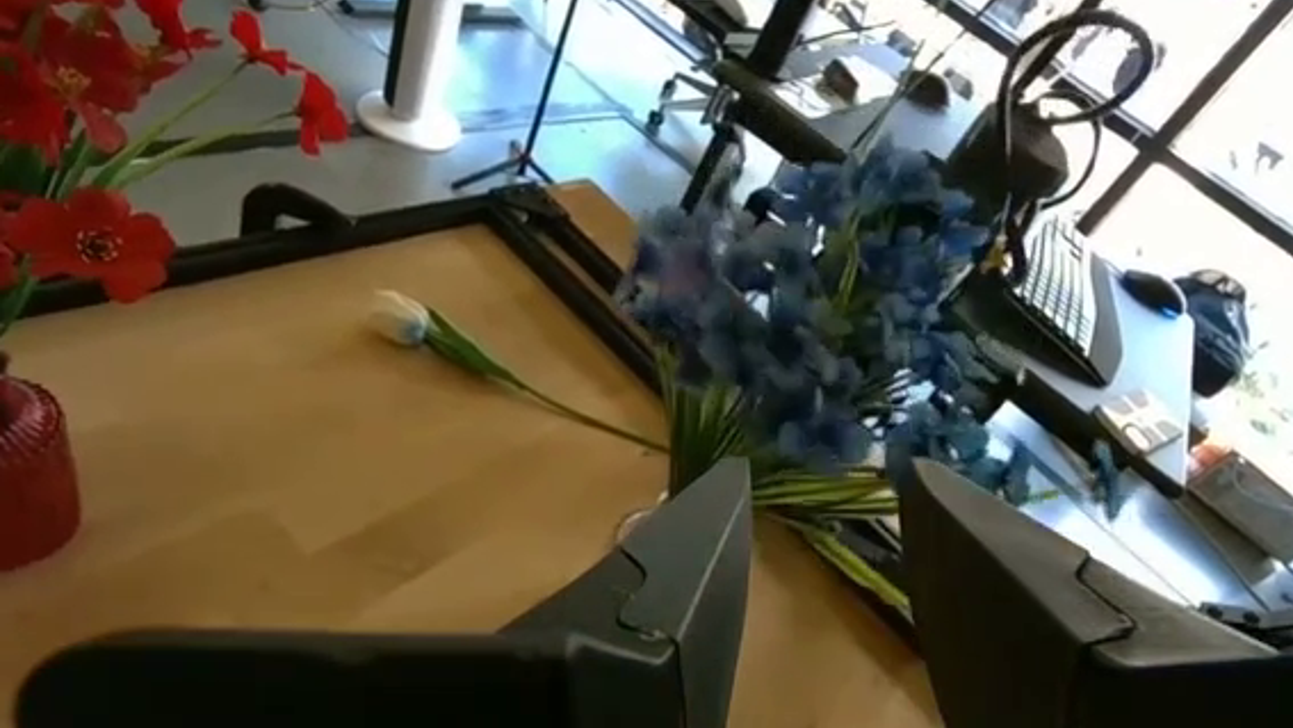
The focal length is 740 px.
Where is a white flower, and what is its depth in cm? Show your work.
Location: (397, 313)
Edges: (372, 309), (426, 327)
Size in pixels = √((426 − 372)² + (327 − 309)²) = 57 px
Physical size ≈ 4.4 cm
Distance = focal length × physical size ÷ size in pixels = 740 × 4.4 ÷ 57 = 57.1 cm
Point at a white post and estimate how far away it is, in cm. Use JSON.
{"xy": [413, 119], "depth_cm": 236.8}
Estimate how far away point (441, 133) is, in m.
2.419
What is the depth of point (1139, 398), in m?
1.012
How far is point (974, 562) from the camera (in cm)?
7.3
